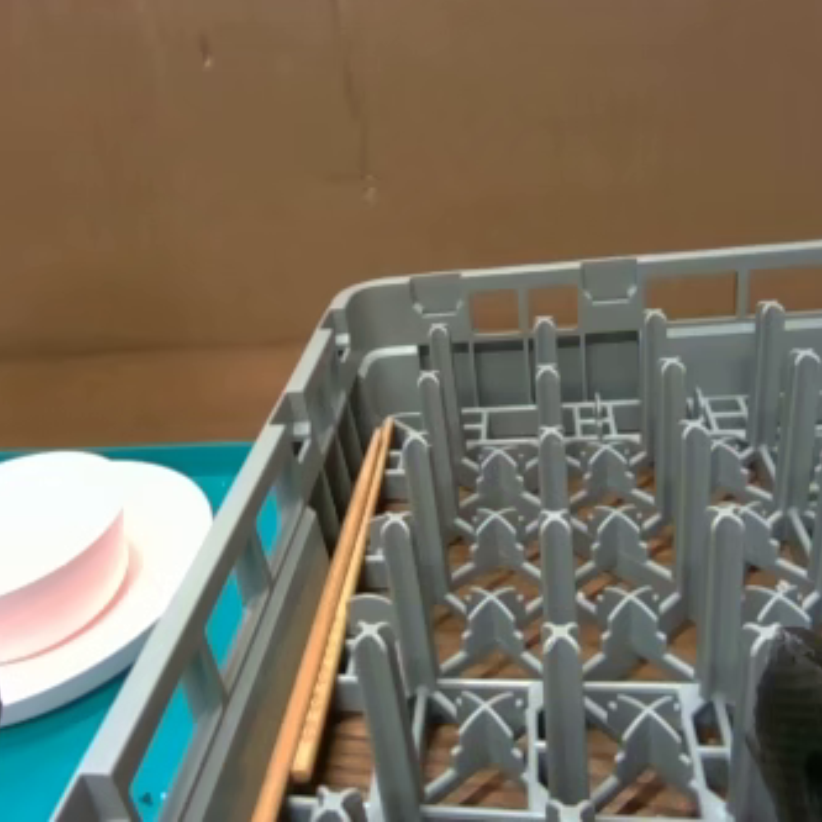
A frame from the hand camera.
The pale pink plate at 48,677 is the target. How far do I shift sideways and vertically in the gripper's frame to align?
left: 13.5 centimeters / down: 18.0 centimeters
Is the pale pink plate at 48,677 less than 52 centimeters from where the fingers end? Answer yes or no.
yes
